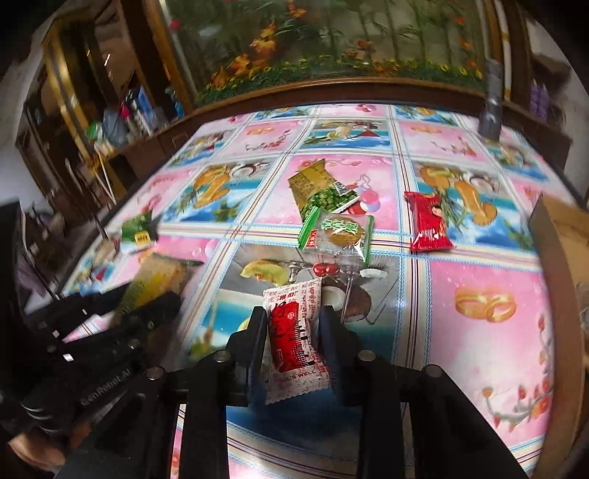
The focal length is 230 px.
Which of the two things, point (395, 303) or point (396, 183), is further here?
point (396, 183)

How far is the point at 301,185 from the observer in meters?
0.178

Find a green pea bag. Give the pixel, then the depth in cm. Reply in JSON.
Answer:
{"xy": [318, 192], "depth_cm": 17.2}

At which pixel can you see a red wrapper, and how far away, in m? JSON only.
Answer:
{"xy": [427, 221], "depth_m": 0.137}

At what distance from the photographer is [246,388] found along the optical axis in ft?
0.209

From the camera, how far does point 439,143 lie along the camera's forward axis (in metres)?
0.238

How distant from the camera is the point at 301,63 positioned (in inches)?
33.64

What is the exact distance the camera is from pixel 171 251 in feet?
0.666

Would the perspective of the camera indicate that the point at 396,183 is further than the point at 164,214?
No

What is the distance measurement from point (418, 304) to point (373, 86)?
1127 millimetres

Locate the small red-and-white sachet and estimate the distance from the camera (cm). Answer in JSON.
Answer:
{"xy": [293, 339], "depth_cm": 10.3}

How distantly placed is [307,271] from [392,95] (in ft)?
3.716

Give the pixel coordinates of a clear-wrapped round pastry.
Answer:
(341,230)

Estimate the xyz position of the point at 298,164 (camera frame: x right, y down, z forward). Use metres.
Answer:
(0.009, -0.107, 0.253)

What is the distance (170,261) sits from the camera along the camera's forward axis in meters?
0.167

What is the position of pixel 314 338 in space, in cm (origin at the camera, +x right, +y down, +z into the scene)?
(1.1, 4.0, 10.3)

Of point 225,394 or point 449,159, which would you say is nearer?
point 225,394

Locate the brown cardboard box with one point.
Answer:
(563, 251)

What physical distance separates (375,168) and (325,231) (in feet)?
0.406

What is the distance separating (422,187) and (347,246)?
0.374 ft

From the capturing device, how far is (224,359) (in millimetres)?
72

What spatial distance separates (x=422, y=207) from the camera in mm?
145
